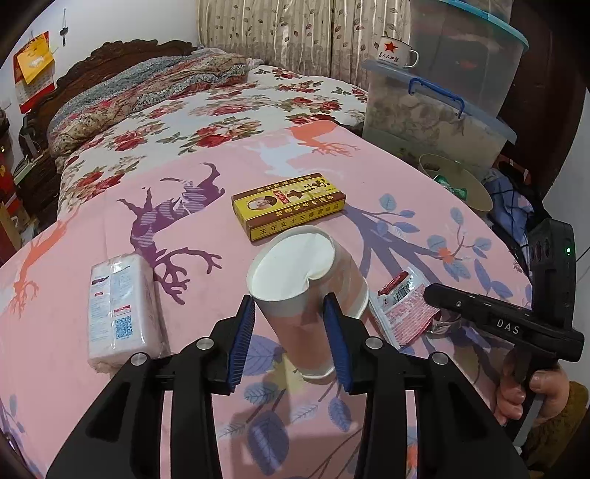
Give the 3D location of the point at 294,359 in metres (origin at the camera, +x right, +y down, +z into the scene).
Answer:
(0.004, 0.077, 0.142)

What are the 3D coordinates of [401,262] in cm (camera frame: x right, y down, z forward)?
(12.6, 1.7, 23.0)

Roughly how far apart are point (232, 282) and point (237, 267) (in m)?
0.017

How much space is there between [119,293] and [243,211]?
0.149 m

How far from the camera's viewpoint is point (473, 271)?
0.227 meters

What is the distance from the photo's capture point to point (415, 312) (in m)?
0.182

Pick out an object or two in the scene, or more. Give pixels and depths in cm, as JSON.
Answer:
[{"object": "wrapped tissue pack", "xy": [122, 313], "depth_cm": 13.6}, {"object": "flowered bed", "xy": [207, 110], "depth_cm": 77.0}, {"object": "beige bin", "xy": [457, 181], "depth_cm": 46.9}, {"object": "yellow seasoning box", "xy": [290, 205], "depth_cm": 24.3}]

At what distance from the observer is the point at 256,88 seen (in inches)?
40.39

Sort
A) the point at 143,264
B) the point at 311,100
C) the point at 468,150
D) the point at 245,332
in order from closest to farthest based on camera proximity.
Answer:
the point at 245,332 < the point at 143,264 < the point at 468,150 < the point at 311,100

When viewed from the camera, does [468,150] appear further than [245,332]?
Yes

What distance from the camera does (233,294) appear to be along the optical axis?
0.646 feet

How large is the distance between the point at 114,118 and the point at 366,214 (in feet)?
4.252

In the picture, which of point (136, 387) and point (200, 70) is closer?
point (136, 387)

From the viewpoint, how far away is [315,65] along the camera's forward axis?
3.655 ft

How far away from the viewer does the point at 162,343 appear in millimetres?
146

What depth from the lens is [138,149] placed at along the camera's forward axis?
1.839 ft

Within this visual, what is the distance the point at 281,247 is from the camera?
13.3 cm

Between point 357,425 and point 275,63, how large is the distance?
1875 millimetres
